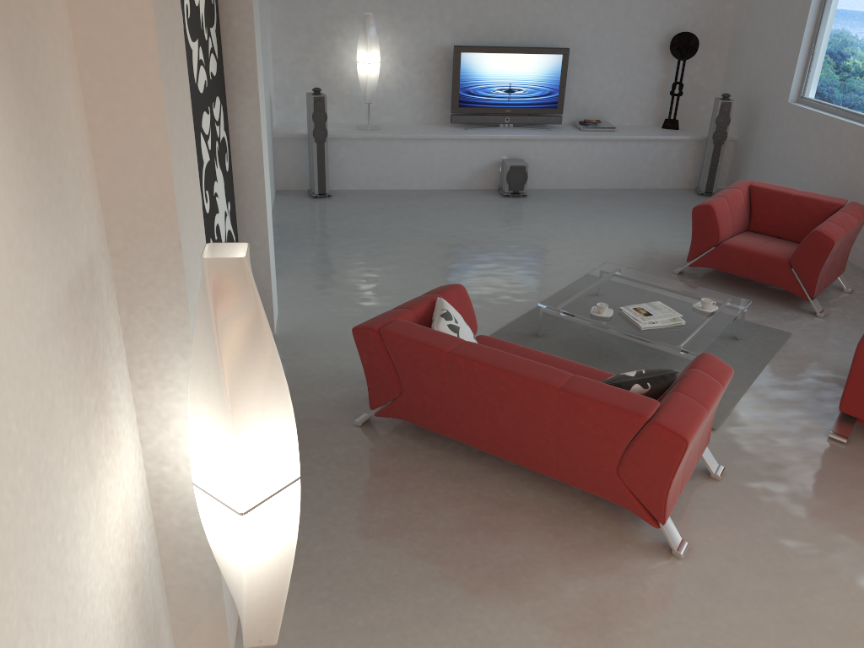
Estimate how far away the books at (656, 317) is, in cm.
514.9
